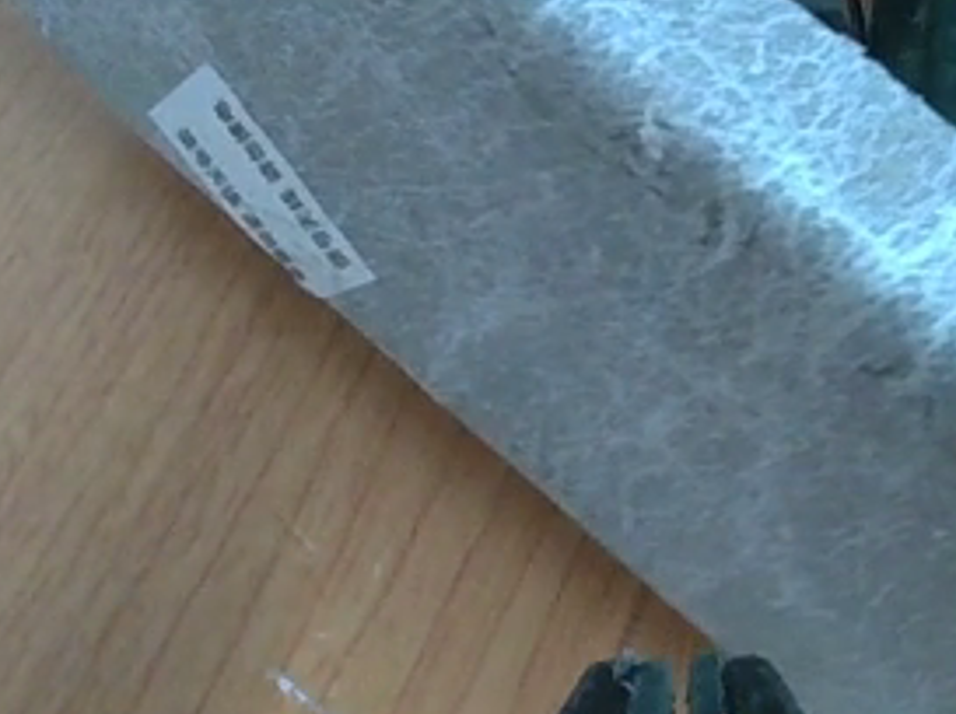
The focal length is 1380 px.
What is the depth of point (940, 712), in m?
0.120
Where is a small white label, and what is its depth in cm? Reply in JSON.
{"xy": [218, 138], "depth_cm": 13.5}
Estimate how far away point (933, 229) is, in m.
0.092
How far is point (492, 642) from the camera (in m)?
0.157
